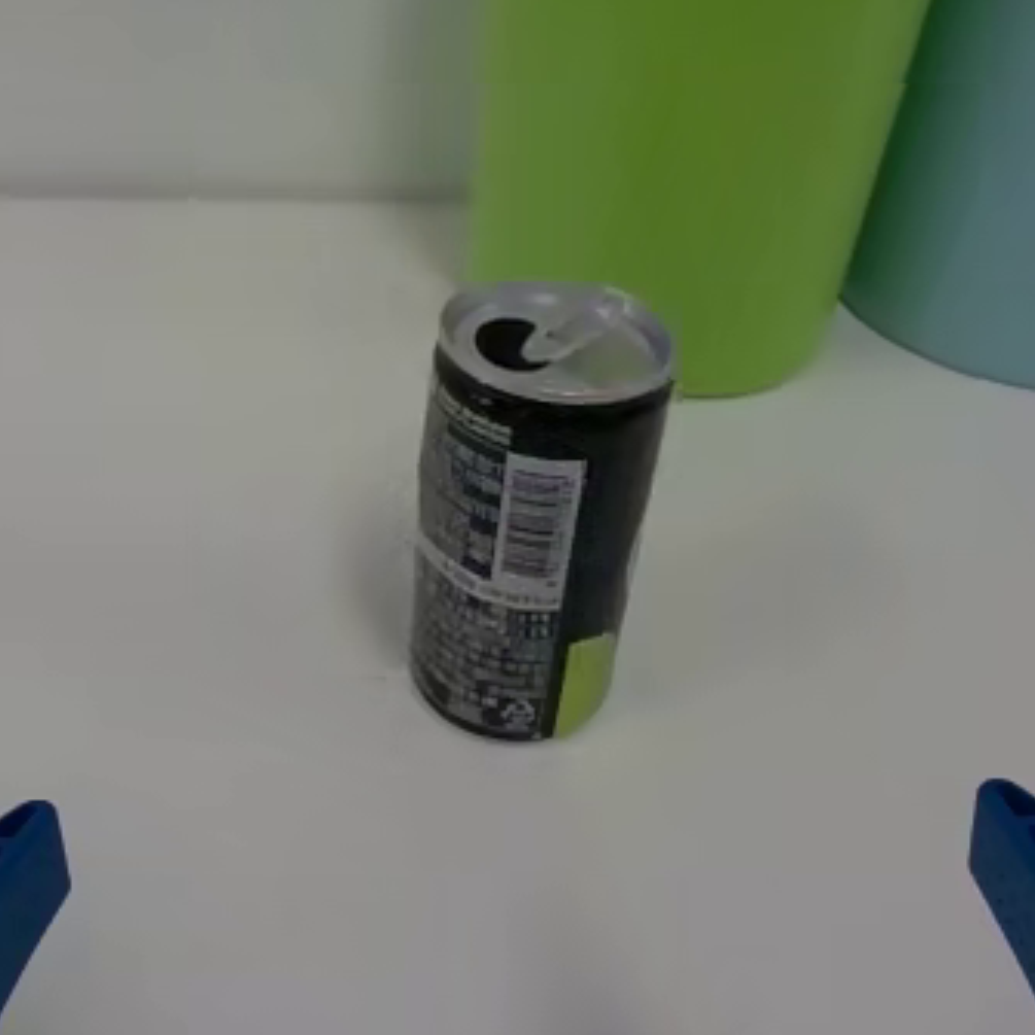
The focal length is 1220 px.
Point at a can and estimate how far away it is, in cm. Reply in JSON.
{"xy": [539, 508], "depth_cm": 25.7}
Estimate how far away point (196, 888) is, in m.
0.256
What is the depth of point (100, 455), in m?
0.389
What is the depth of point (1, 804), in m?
0.268
